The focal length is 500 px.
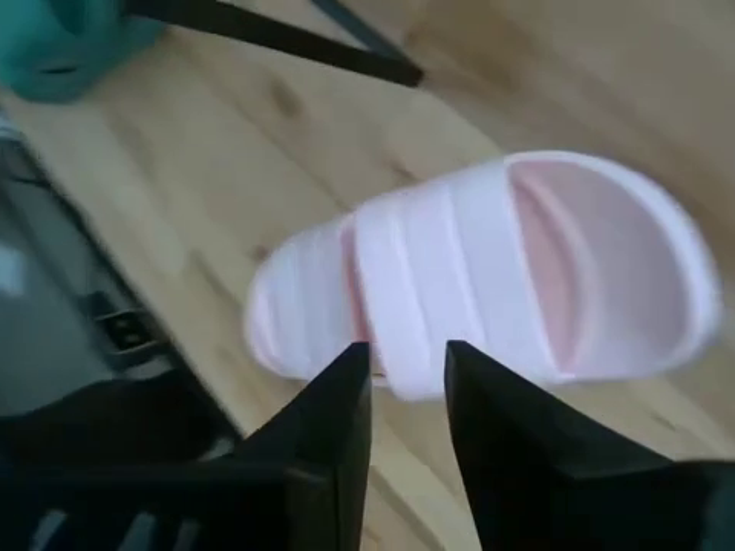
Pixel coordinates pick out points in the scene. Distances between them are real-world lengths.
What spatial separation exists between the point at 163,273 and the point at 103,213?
0.347 ft

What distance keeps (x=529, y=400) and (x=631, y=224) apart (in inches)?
5.25

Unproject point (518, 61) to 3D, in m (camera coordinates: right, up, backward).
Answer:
(0.079, 0.112, -0.261)

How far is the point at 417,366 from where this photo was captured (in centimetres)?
21.0

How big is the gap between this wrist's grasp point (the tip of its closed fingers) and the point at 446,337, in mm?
98

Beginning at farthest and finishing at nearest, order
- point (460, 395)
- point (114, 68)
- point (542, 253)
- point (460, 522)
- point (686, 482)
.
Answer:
point (114, 68) → point (460, 522) → point (542, 253) → point (460, 395) → point (686, 482)

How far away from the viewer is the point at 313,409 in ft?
0.237

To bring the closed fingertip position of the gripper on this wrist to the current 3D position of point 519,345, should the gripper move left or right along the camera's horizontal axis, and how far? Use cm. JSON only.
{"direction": "right", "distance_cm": 4.9}

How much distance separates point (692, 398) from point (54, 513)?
0.282 meters

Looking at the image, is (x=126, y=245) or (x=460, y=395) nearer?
(x=460, y=395)

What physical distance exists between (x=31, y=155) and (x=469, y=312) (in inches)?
22.81

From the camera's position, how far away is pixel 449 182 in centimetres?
20.9

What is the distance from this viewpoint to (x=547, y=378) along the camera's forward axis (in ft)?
0.633

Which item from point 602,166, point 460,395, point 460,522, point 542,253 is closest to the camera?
point 460,395

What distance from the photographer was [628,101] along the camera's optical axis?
0.237 m

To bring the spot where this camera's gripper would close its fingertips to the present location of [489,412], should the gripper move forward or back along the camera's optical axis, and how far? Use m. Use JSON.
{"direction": "back", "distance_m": 0.031}

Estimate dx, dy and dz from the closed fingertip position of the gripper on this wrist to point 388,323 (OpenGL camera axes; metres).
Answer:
(-0.001, -0.002, -0.104)

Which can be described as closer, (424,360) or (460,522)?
(424,360)

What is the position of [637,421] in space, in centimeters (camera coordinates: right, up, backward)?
(14.2, -7.7, -26.1)

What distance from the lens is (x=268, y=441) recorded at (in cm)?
6.3

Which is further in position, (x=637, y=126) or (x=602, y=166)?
(x=637, y=126)

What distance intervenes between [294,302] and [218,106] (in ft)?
0.603

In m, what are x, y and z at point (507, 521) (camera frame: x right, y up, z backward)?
(0.020, -0.036, -0.072)

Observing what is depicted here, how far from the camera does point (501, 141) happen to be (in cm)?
27.3

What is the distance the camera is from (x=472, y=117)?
279 mm

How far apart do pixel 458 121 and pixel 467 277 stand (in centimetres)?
12.3

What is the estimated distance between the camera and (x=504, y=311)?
193 millimetres
